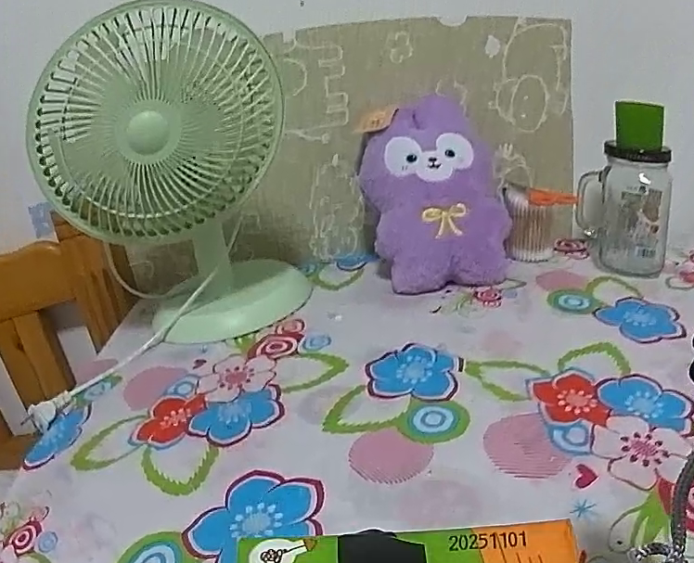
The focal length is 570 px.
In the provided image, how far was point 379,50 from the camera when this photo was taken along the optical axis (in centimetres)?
63.1

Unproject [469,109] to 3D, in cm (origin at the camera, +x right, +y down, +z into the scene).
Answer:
(13.9, -21.1, 65.5)

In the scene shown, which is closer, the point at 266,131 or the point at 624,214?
the point at 266,131

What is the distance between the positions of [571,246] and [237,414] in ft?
1.518

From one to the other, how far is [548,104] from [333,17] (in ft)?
0.889

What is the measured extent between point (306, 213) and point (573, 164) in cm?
33.5

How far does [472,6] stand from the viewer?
609 mm

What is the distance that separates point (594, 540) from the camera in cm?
25.6

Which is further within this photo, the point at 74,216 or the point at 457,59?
the point at 457,59

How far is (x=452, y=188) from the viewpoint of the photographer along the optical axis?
0.568 meters

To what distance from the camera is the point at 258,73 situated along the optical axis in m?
0.452

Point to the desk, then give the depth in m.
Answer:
(303,442), 0.375 m

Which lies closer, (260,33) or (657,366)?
(657,366)

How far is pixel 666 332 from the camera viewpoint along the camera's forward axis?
1.470 ft

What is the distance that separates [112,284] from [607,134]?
25.20 inches

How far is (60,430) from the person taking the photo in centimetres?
43.8

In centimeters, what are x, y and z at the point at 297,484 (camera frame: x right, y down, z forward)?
(-3.2, 12.3, 33.4)

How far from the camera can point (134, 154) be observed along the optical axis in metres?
0.434
